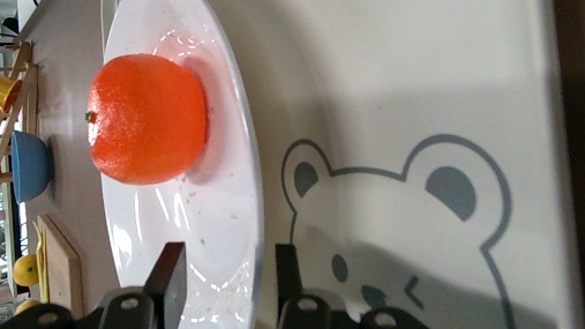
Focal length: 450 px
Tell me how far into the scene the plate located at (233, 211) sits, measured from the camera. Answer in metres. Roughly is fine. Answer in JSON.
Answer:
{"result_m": 0.22}
